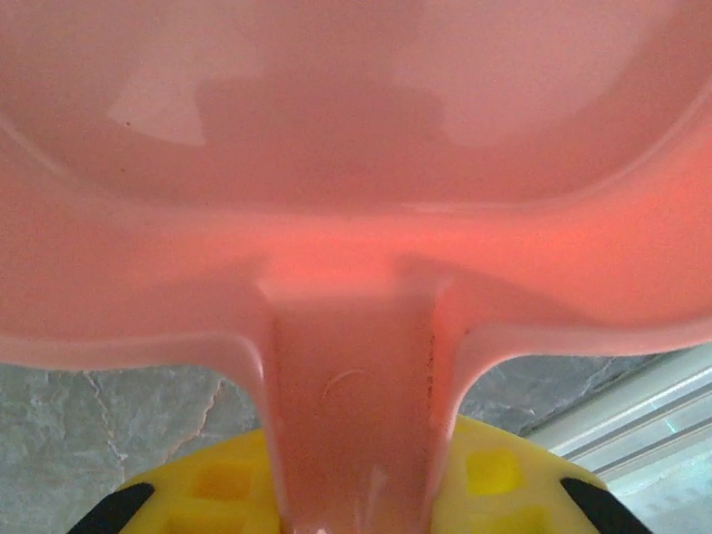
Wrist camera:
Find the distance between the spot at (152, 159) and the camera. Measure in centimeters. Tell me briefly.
Looking through the camera, the spot at (152, 159) is about 7.4 cm away.
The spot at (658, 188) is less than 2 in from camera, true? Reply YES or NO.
NO
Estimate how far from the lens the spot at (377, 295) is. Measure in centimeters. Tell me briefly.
From the lens, the spot at (377, 295) is about 6.1 cm away.
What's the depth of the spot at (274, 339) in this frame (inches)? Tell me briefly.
Relative to the camera, the spot at (274, 339) sits at a depth of 2.4 in.
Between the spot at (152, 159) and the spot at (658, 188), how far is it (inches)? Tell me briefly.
The distance of the spot at (658, 188) from the spot at (152, 159) is about 3.3 in.
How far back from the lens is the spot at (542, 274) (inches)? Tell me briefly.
The estimated depth of the spot at (542, 274) from the camera is 2.6 in.
